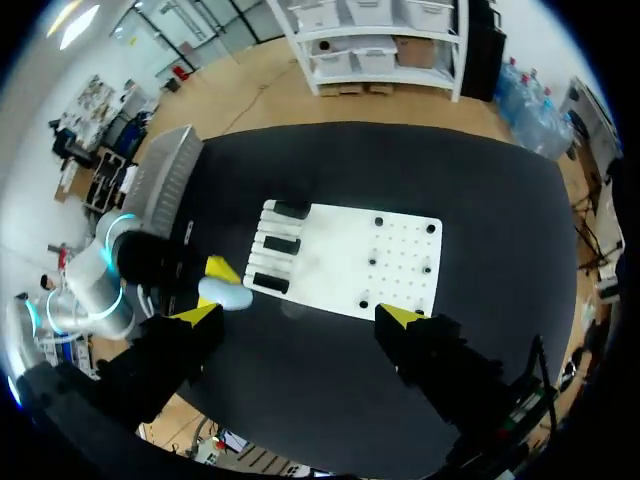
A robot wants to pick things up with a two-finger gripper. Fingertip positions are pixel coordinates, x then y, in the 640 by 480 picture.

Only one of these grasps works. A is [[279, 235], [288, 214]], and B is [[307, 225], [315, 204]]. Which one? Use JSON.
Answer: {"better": "B", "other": "finger_hits_object"}

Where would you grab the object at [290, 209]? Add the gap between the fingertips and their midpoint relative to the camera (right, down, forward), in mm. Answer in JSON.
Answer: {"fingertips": [[291, 225], [300, 198]], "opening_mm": 46, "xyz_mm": [-18, -34, 337]}

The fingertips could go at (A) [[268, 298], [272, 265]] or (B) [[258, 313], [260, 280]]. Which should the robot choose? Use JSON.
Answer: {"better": "A", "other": "finger_hits_object"}

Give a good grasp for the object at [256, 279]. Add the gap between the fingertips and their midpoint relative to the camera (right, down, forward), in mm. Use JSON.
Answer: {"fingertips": [[274, 296], [281, 271]], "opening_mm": 41, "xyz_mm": [-45, 78, 317]}

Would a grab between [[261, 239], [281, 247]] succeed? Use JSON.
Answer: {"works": false, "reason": "finger_hits_object"}

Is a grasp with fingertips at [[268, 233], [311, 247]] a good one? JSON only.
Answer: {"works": true}

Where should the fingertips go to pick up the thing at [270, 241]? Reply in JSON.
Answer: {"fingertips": [[283, 260], [290, 234]]}

